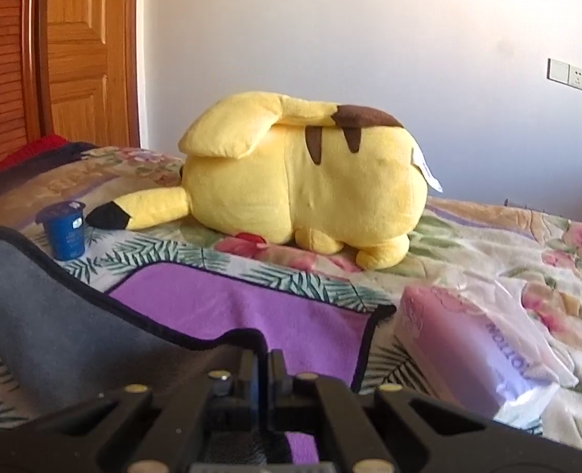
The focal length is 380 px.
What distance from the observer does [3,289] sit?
0.186 metres

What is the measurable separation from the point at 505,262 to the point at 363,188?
289 mm

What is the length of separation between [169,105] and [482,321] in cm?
182.1

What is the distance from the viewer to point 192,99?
1.716m

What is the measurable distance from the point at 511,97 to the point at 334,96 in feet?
2.337

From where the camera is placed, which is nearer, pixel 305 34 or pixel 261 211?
pixel 261 211

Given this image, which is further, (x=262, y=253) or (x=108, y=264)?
(x=262, y=253)

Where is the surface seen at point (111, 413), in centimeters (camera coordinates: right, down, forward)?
(-3.7, 3.7, 6.7)

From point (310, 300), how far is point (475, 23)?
1338 millimetres

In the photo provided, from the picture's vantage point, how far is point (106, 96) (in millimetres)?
1580

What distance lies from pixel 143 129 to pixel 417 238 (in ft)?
5.468

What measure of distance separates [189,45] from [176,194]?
1.364 m

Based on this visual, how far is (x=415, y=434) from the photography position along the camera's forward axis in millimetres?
63

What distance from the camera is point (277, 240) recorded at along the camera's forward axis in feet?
1.860

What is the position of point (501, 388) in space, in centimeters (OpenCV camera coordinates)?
(15.2, 10.3, 22.7)

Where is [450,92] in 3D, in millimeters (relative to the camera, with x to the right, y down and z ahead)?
(614, -554, 1307)

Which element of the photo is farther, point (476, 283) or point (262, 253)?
point (262, 253)

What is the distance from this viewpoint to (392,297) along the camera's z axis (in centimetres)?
43.0

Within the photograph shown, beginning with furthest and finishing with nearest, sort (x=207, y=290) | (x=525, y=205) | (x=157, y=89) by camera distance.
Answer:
(x=157, y=89)
(x=525, y=205)
(x=207, y=290)

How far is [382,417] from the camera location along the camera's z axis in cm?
7.7

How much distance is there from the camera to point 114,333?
0.182 m

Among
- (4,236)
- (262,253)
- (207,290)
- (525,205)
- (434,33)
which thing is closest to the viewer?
(4,236)

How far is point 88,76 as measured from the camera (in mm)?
1435
